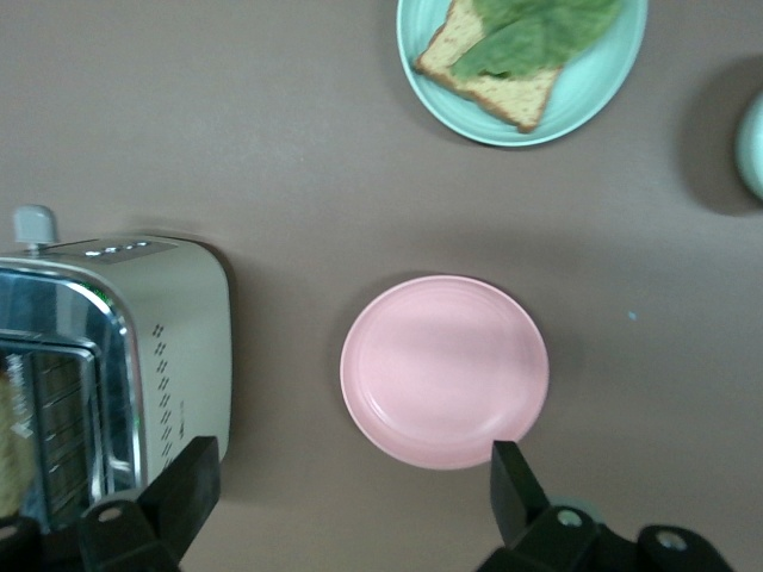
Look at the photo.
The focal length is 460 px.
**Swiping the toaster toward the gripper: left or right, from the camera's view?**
right

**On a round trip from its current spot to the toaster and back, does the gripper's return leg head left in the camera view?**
no

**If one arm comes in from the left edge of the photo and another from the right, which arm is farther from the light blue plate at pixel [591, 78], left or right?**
left

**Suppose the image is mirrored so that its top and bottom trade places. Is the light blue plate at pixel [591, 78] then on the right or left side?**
right

